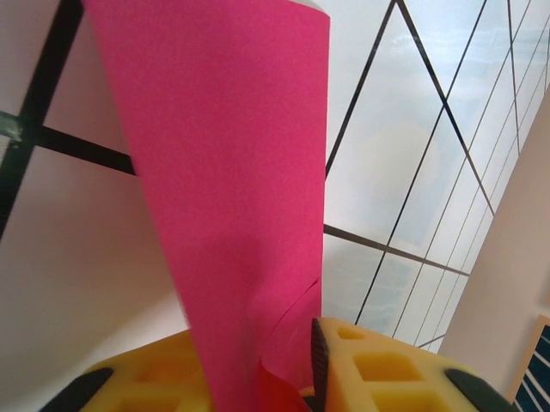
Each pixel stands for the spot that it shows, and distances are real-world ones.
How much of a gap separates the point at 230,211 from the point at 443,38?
0.166m

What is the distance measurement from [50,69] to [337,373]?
0.254ft

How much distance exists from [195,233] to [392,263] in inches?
7.31

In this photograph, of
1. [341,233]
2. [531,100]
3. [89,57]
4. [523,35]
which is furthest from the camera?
[531,100]

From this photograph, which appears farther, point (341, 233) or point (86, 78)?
point (341, 233)

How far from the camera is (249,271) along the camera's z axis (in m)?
0.100

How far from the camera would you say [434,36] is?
174 millimetres

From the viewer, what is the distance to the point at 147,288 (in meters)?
0.093

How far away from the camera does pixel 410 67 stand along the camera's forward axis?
165mm

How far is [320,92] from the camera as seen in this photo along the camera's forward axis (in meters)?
0.117

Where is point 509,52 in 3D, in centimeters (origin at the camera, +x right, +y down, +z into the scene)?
(20.5, -13.5, 29.3)

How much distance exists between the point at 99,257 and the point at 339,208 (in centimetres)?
10.6

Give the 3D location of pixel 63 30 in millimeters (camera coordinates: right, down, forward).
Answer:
(-38, -32, 61)

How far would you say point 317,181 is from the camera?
0.130 metres

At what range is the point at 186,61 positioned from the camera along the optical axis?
7.3 centimetres

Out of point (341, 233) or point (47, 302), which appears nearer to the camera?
point (47, 302)

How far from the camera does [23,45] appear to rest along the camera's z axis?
0.191 feet

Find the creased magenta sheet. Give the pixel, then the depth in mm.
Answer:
(231, 172), 90 mm
